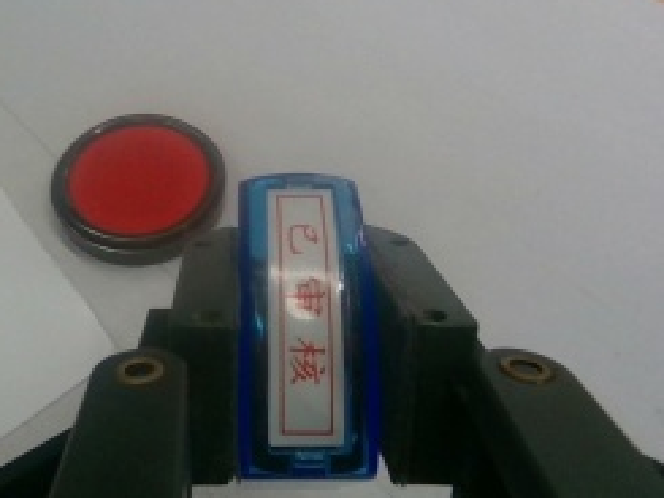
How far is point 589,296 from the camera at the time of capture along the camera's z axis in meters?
0.237

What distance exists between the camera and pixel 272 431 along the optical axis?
0.084 meters

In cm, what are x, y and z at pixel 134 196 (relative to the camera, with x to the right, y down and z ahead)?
(-7.7, -2.1, 22.0)

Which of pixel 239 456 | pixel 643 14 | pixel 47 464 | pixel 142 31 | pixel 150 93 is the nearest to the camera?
pixel 47 464

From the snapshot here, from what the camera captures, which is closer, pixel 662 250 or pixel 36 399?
pixel 36 399

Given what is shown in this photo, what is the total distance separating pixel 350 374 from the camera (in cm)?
8.7

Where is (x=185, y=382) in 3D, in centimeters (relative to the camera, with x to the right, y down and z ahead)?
(-1.7, 1.6, 6.7)

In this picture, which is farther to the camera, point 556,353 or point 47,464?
point 556,353

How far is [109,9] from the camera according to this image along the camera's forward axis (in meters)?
0.295

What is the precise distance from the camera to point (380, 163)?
0.260 m

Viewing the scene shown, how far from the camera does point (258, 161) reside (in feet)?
0.828

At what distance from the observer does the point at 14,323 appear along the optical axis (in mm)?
199

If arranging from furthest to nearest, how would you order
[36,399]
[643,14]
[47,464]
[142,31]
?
[643,14] → [142,31] → [36,399] → [47,464]

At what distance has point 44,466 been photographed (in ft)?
0.205

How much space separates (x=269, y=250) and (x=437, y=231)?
162mm

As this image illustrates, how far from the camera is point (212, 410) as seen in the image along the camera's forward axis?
0.075 meters

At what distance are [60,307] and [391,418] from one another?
0.162 metres

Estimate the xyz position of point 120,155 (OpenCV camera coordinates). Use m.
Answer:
(-0.086, -0.038, 0.230)

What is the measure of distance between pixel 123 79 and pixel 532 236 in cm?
19.5

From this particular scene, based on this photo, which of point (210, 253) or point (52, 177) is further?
point (52, 177)

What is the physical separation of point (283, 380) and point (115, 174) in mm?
167

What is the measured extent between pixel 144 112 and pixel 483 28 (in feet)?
0.590

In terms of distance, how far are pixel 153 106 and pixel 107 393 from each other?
0.223 meters
